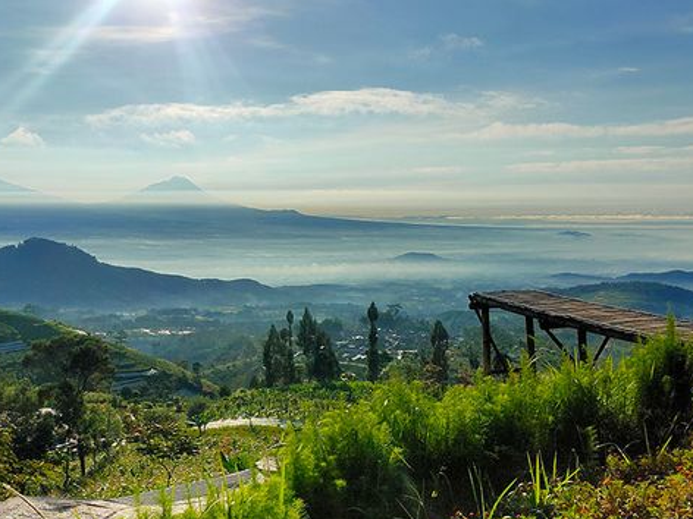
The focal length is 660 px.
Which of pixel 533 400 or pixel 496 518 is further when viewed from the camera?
pixel 533 400

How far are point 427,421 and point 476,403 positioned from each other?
51 cm

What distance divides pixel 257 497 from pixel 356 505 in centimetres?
88

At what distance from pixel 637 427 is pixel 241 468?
3.29 m

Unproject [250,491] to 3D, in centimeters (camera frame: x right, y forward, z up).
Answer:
(-51, 346, -121)

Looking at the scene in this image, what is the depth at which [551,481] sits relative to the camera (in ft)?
14.8

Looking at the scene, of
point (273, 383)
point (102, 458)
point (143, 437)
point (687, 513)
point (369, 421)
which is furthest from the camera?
point (273, 383)

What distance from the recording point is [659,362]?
19.2 ft

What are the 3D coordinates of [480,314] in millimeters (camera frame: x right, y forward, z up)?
(2598, 13116, -1071)

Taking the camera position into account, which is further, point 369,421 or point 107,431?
point 107,431

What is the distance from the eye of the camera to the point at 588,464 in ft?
16.0

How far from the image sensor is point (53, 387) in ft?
108

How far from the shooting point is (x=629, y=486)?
4137 mm

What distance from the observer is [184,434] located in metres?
19.8

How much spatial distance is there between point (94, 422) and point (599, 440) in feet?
109

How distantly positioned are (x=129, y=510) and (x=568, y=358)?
3857 mm

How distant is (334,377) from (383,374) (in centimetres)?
5844

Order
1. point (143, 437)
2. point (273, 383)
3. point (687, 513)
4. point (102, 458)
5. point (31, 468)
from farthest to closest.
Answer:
point (273, 383)
point (102, 458)
point (143, 437)
point (31, 468)
point (687, 513)

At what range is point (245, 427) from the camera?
3771 centimetres

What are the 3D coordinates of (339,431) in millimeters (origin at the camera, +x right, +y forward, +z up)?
(-50, 4231, -1093)

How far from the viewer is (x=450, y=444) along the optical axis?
15.8 ft

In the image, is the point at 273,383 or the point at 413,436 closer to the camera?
the point at 413,436

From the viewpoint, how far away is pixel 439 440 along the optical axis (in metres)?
4.80
